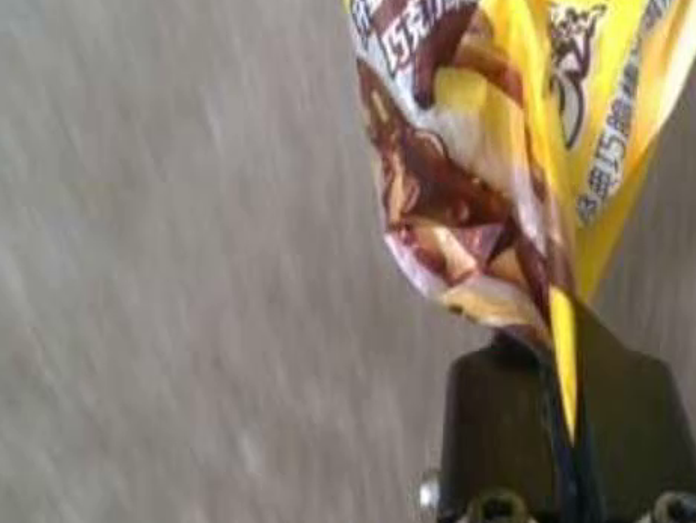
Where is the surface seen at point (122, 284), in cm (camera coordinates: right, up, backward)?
(-4.6, -0.4, -16.4)

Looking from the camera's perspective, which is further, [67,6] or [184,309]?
[67,6]

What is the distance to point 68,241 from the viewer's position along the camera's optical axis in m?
0.17

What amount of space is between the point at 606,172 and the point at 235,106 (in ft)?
0.27

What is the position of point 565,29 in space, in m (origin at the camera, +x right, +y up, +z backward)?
(0.038, 0.030, -0.125)

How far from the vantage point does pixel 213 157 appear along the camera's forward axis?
0.17 meters

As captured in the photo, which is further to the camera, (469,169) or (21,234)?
(21,234)

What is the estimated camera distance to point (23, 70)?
0.19 meters

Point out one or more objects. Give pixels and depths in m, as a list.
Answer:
- glossy yellow snack wrapper [526, 51]: 0.121 m

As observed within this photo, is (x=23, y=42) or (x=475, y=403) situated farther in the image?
(x=23, y=42)

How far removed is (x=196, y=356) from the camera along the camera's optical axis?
0.16 metres

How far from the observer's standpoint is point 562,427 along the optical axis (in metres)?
0.11

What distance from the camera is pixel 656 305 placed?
138mm

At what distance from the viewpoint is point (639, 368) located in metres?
0.11

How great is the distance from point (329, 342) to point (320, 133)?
0.04 meters

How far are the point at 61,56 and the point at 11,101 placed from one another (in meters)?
0.01

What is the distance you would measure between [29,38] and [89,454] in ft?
0.26

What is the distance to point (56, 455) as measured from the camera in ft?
0.52
